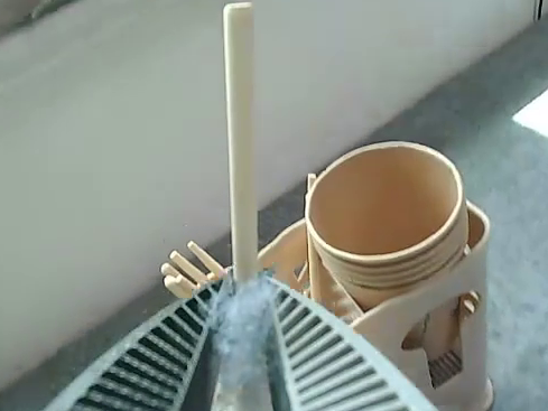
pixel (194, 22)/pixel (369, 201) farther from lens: Pixel (194, 22).
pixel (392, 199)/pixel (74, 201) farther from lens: Pixel (74, 201).
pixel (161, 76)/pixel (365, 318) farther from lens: Pixel (161, 76).
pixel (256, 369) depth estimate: 117 millimeters.
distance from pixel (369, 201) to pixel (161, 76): 236 millimeters.
